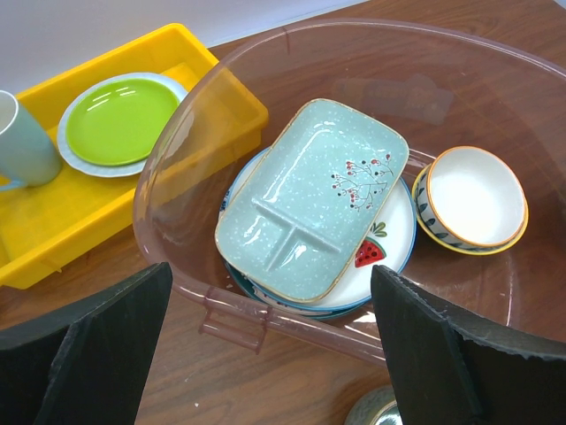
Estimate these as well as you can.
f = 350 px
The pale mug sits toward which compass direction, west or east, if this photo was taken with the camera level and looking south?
East
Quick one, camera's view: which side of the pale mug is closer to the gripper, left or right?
Right
